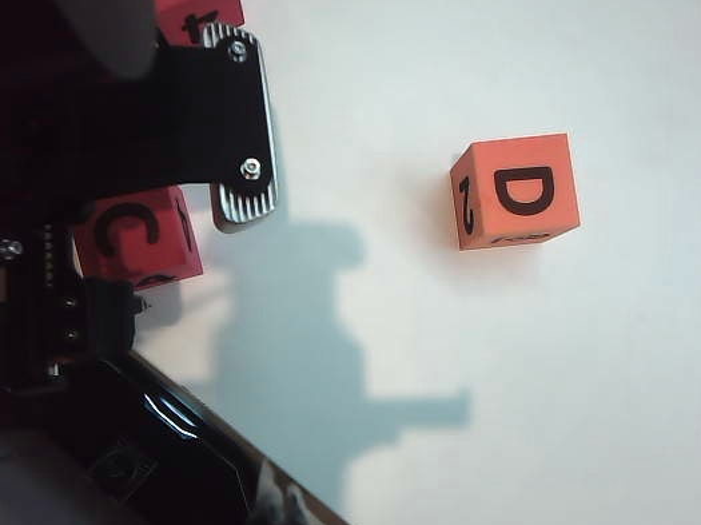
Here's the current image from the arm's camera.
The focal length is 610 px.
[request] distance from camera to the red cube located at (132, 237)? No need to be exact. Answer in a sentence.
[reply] The depth of the red cube located at (132, 237) is 30 cm.
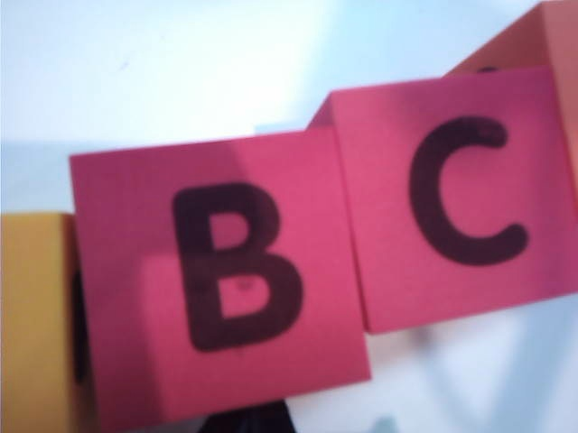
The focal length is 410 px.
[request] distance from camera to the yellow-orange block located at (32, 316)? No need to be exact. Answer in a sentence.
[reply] The depth of the yellow-orange block located at (32, 316) is 7 cm.
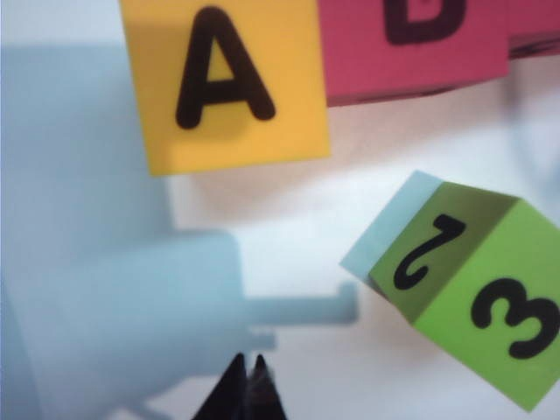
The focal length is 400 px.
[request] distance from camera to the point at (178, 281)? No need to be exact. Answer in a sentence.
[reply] The depth of the point at (178, 281) is 17 cm.
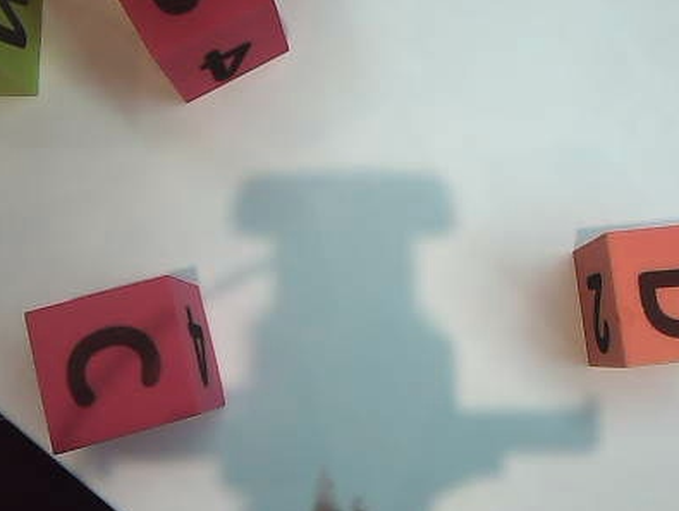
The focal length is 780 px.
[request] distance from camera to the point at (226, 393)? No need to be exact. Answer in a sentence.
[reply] The depth of the point at (226, 393) is 33 cm.
